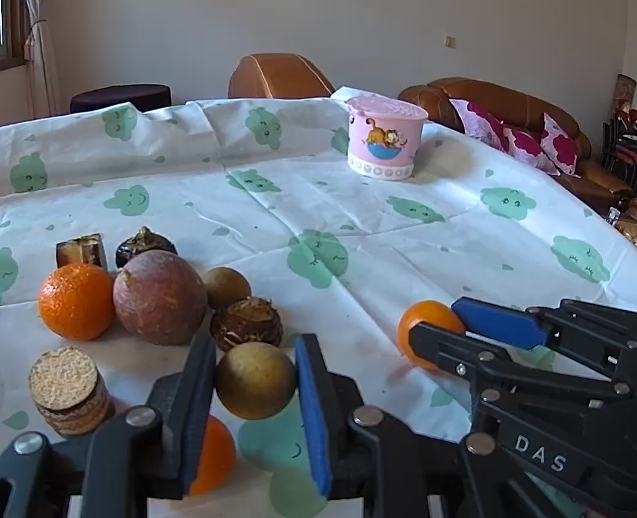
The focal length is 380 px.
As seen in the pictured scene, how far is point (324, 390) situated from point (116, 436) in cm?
5.2

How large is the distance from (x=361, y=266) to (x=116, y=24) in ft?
8.170

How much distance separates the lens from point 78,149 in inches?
13.03

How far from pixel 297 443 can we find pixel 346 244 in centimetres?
17.1

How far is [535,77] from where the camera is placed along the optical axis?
2755 millimetres

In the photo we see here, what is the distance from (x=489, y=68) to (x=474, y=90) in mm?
520

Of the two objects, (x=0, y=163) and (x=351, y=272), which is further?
(x=0, y=163)

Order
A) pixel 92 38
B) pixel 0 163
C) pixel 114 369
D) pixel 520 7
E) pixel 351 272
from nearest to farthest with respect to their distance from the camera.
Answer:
1. pixel 114 369
2. pixel 351 272
3. pixel 0 163
4. pixel 92 38
5. pixel 520 7

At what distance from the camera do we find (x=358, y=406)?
0.296 ft

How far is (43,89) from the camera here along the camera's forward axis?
5.217ft

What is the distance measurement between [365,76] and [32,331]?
2713 mm

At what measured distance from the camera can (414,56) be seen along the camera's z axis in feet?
8.019

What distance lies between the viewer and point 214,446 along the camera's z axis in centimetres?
11.7

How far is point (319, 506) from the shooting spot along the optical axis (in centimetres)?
12.4

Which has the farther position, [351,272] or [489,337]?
[351,272]

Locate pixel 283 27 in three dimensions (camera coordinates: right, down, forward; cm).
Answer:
(-17.3, -152.4, 213.6)

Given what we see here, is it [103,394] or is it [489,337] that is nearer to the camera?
[103,394]

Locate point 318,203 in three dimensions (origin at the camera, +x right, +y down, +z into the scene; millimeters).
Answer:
(1, -52, 352)

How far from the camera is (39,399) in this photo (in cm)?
10.8

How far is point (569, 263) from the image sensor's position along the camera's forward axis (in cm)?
31.2

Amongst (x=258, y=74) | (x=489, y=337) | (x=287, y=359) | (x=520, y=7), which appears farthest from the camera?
(x=520, y=7)

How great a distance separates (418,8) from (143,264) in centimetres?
289.2

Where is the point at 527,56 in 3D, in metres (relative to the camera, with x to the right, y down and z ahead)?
(1.962, -1.750, 2.630)
